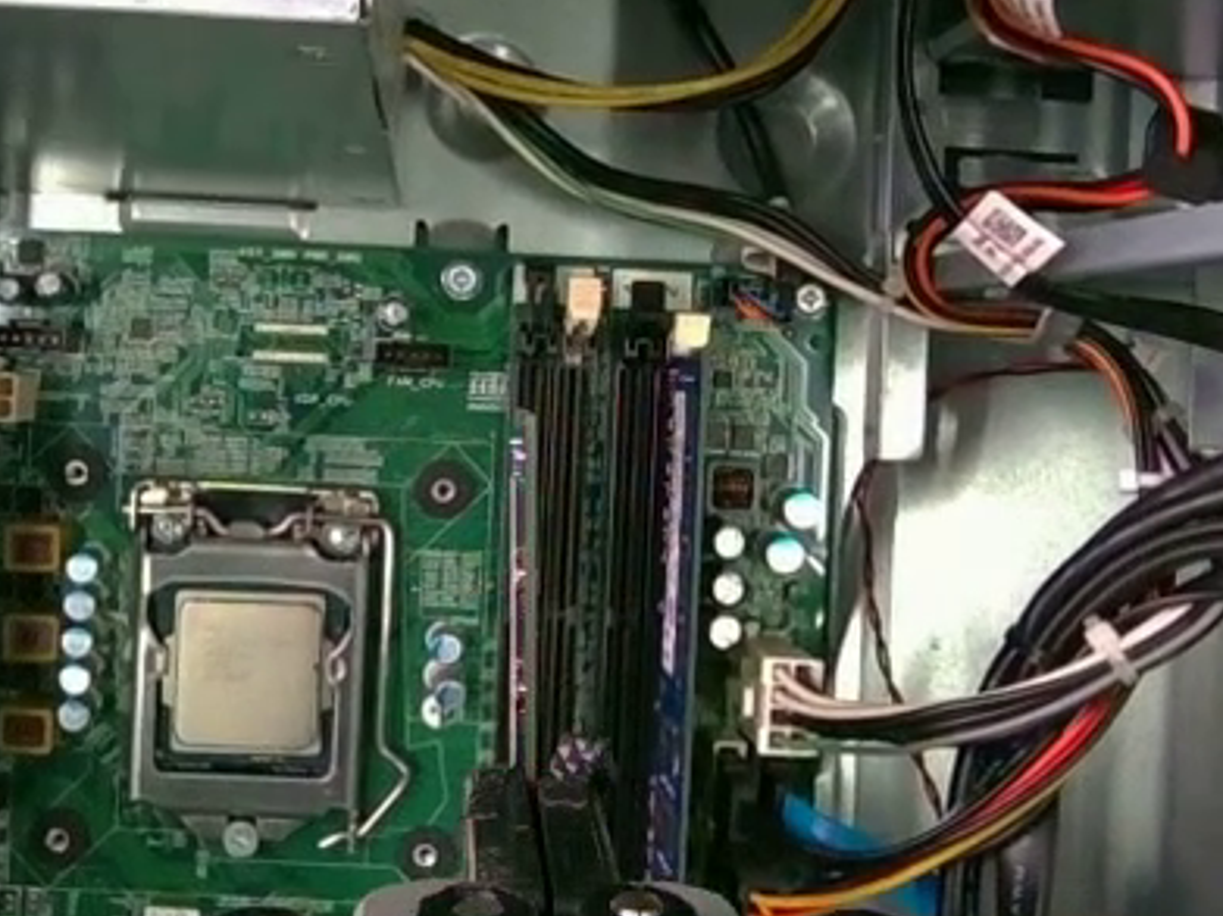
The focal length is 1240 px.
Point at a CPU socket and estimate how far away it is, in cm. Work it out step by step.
Location: (267, 586)
Endpoints: (267, 489), (267, 839)
Apparent span = 839 - 489 = 350 px
True span ≈ 7.1 cm
Distance = focal length × true span / apparent span = 1240 × 7.1 / 350 = 25.2 cm
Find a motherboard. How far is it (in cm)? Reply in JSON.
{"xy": [142, 570], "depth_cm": 24.8}
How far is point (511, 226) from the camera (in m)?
0.267
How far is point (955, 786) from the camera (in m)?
0.220
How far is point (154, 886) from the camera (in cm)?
25.2
